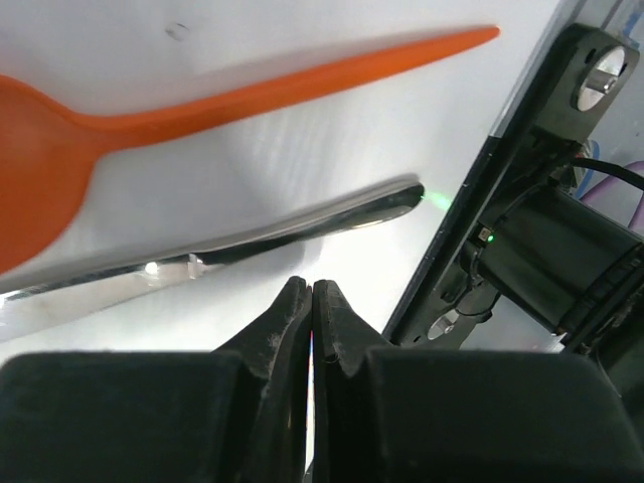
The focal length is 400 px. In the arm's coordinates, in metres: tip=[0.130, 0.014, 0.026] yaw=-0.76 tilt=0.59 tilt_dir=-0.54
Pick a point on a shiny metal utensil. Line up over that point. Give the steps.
Shiny metal utensil: pixel (301, 226)
Going straight down, the gripper lands at: (296, 268)
Gap right in the image: about 0.002 m
Gap up in the image: about 0.021 m
Image right, in the arm's axes = (cos(yaw), sin(yaw)) = (cos(-0.76), sin(-0.76)) = (0.725, -0.689)
Image up, in the arm's axes = (-sin(yaw), cos(yaw)) = (0.689, 0.725)
Move = gap right * image right + gap up * image up = 0.002 * (0.725, -0.689) + 0.021 * (0.689, 0.725) = (0.016, 0.014) m
Target = tip + move = (0.130, 0.014) + (0.016, 0.014) = (0.146, 0.028) m
Length of the move = sqrt(0.016^2 + 0.014^2) = 0.021 m
Lined up already (within 0.02 m)? 0.021 >= 0.02, so no
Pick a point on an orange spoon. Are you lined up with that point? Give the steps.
Orange spoon: pixel (251, 101)
Going straight down, the gripper lands at: (296, 268)
Gap right in the image: about -0.014 m
Gap up in the image: about 0.074 m
Image right, in the arm's axes = (cos(yaw), sin(yaw)) = (cos(-0.76), sin(-0.76)) = (0.725, -0.689)
Image up, in the arm's axes = (-sin(yaw), cos(yaw)) = (0.689, 0.725)
Move = gap right * image right + gap up * image up = -0.014 * (0.725, -0.689) + 0.074 * (0.689, 0.725) = (0.041, 0.063) m
Target = tip + move = (0.130, 0.014) + (0.041, 0.063) = (0.171, 0.077) m
Length of the move = sqrt(0.041^2 + 0.063^2) = 0.075 m
Lined up (within 0.02 m)? 0.075 >= 0.02, so no
